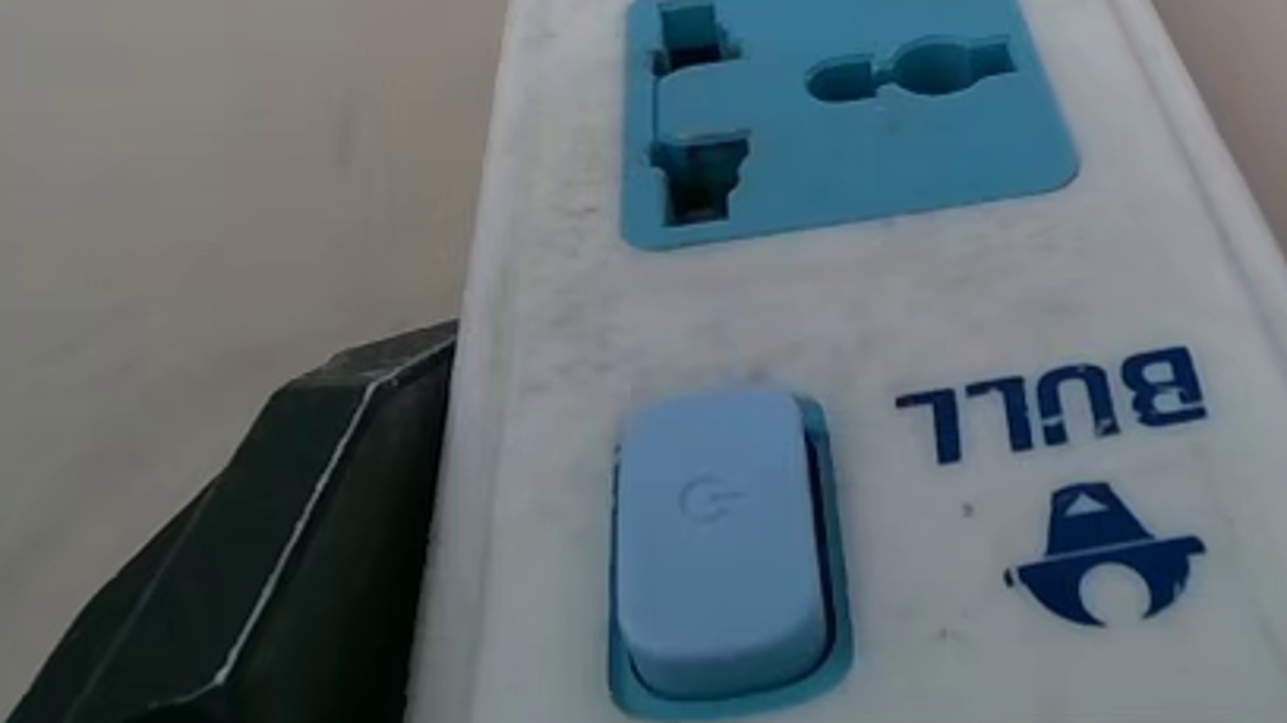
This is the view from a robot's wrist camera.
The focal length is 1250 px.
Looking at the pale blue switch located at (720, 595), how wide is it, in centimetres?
1.1 centimetres
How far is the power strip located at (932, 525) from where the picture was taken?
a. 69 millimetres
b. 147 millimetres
a.
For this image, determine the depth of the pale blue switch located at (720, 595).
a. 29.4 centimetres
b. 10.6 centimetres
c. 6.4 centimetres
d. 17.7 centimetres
c.
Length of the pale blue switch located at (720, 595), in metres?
0.017 metres
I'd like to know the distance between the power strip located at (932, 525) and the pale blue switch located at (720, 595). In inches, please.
0.5 inches
